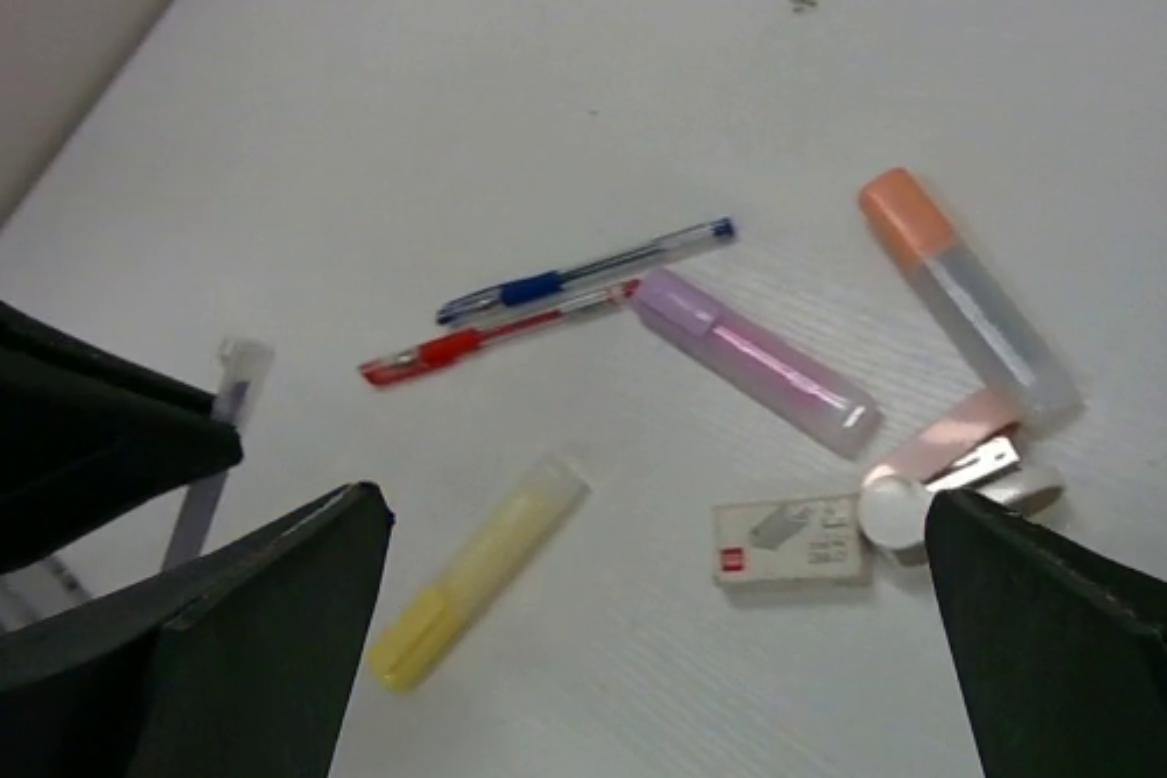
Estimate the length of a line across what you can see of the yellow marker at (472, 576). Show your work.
Physical size ≈ 11.6 cm
Endpoints: (380, 679), (571, 468)
Size in pixels = √((571 - 380)² + (679 - 468)²) = 285 px
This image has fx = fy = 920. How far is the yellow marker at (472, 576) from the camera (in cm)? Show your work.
Depth = focal length · physical size / size in pixels = 920 · 11.6 / 285 = 37.4 cm
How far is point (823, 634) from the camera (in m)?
0.323
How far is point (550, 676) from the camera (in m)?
0.356
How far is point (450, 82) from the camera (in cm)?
51.7
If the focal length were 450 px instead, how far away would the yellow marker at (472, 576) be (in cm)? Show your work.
Depth = focal length · physical size / size in pixels = 450 · 11.6 / 285 = 18.3 cm
